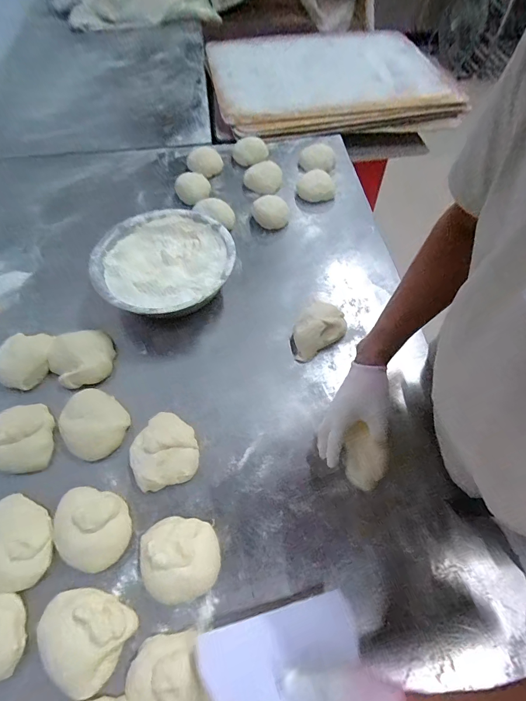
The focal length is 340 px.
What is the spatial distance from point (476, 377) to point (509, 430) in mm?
55

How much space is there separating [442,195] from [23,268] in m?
1.56

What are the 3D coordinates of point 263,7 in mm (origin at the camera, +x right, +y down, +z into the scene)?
(5, -1733, 1879)

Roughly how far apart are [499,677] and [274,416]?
475 mm

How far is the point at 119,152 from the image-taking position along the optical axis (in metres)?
1.12

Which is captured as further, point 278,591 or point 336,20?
point 336,20

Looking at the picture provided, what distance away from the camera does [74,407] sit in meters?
0.63

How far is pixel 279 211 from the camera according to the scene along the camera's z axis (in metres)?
0.92

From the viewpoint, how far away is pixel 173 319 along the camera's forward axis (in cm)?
74.1

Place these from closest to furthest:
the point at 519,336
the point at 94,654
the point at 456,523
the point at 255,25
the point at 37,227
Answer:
the point at 519,336, the point at 94,654, the point at 456,523, the point at 37,227, the point at 255,25

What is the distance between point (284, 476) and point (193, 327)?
1.203 ft

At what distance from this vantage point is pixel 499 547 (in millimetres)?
497

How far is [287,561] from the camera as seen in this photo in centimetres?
49.6

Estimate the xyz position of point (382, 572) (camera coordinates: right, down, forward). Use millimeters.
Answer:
(180, 337, 481)

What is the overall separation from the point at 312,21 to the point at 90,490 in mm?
2551

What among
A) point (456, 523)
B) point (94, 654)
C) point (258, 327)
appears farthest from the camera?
point (258, 327)

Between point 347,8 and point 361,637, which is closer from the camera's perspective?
point 361,637

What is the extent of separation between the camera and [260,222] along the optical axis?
933 mm

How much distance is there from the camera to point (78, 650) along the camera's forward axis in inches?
16.43

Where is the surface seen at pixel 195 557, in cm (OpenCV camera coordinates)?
(-9.7, 30.1, 47.3)

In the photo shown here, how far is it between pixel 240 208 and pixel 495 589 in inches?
37.73

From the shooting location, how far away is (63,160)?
102.3 centimetres
